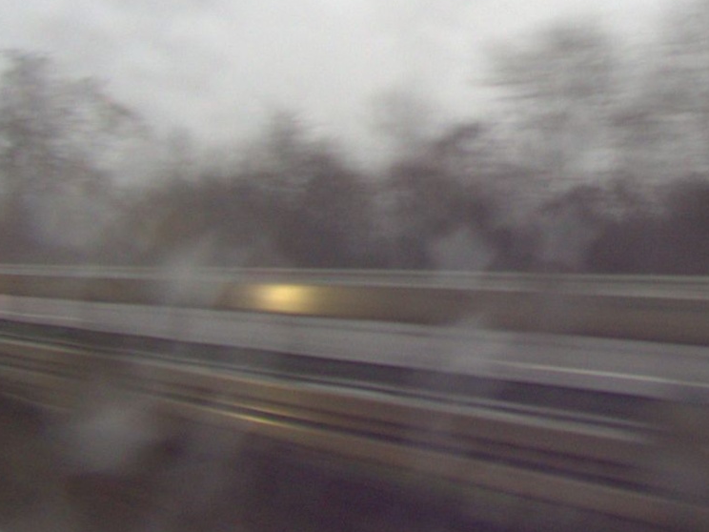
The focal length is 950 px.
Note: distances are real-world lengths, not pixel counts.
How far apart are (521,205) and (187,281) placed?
18.7 meters

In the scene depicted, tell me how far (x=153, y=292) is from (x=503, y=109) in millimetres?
15112

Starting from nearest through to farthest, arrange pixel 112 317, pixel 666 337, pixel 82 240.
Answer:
pixel 666 337 < pixel 112 317 < pixel 82 240

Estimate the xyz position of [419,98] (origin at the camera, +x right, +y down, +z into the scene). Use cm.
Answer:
(289, -701, 4095)

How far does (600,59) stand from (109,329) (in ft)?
63.3

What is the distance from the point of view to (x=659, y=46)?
23526 millimetres

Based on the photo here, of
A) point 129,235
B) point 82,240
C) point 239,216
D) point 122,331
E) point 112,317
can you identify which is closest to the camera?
point 112,317

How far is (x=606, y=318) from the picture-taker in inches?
146

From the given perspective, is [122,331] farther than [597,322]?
Yes

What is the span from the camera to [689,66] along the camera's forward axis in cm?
2224

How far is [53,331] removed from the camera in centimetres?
930

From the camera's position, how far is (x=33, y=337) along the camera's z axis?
8673 mm

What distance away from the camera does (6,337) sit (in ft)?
28.6

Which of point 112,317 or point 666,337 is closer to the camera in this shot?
point 666,337

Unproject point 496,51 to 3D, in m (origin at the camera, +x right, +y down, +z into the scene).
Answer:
(3.94, -5.70, 25.65)

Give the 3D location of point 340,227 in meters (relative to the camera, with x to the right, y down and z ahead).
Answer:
(-0.35, -1.28, 32.35)

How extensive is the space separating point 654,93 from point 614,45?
1672mm

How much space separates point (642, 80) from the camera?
81.4 ft

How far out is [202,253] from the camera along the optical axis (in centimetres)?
4387

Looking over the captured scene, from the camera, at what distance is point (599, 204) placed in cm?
2446

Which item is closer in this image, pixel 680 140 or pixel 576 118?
pixel 680 140

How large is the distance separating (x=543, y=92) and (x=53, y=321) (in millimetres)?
18287

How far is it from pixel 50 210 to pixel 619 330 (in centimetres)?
4964
